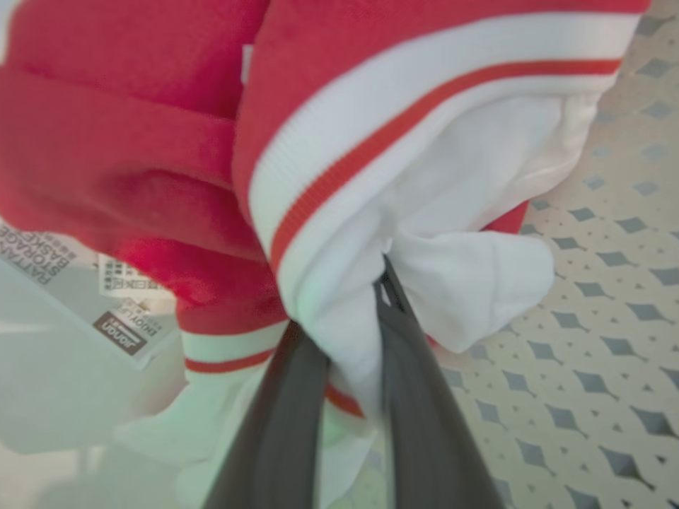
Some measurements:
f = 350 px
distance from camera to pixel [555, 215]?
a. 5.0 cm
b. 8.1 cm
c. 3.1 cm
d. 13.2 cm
d. 13.2 cm
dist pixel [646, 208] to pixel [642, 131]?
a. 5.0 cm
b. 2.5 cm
b. 2.5 cm
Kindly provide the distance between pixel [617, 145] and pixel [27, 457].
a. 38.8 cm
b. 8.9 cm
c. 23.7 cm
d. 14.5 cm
c. 23.7 cm
